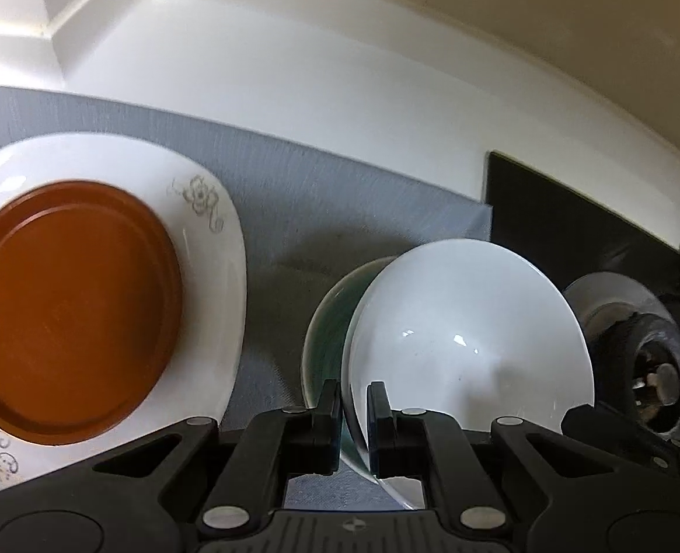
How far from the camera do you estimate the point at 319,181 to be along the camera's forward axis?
0.28 meters

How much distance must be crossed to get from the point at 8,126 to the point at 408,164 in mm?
312

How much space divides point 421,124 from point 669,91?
0.26 meters

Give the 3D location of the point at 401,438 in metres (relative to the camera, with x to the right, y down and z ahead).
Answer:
(0.015, 0.039, 0.101)

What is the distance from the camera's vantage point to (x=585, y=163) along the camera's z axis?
37.5cm

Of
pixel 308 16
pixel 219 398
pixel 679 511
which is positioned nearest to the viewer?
pixel 679 511

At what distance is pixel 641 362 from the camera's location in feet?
0.85

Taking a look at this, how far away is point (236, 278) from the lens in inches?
8.56

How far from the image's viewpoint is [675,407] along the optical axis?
9.97 inches

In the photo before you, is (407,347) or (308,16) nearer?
(407,347)

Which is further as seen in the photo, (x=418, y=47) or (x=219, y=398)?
(x=418, y=47)

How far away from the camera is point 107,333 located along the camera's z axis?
21.2 cm

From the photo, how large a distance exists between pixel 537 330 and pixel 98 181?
9.73 inches

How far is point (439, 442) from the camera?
0.09 metres

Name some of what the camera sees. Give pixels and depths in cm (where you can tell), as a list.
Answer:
- teal bowl (328, 330)
- white plate (220, 260): 22.3 cm
- stove burner (647, 359): 26.2 cm
- white bowl (471, 341): 18.4 cm
- brown plate (63, 306): 21.0 cm
- grey mat (302, 201): 27.6 cm

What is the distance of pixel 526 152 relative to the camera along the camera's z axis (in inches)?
14.10

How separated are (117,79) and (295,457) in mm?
327

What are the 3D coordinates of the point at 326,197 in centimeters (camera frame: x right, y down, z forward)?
(-0.9, -5.2, 28.1)
